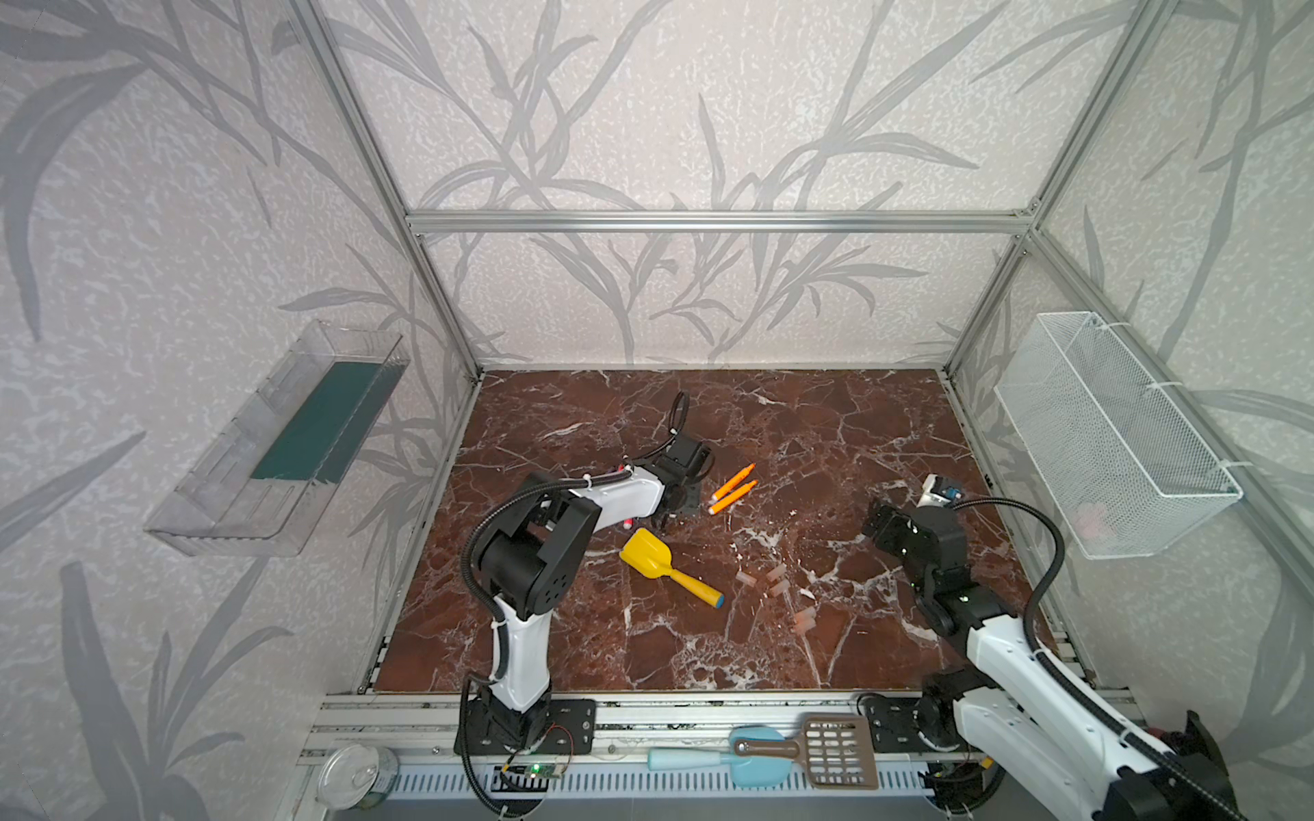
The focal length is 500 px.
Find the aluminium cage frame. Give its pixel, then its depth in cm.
(471, 361), 123.5 cm
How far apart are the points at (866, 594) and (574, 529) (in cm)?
60.1
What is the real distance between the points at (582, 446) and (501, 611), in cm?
56.2
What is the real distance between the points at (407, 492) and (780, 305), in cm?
88.4
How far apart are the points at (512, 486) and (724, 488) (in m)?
0.432
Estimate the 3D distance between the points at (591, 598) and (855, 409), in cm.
70.4
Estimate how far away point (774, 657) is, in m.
0.823
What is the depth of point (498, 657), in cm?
59.5
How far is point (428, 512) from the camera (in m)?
1.042
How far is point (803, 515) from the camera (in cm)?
98.8
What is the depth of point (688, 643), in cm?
83.2
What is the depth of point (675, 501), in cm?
76.4
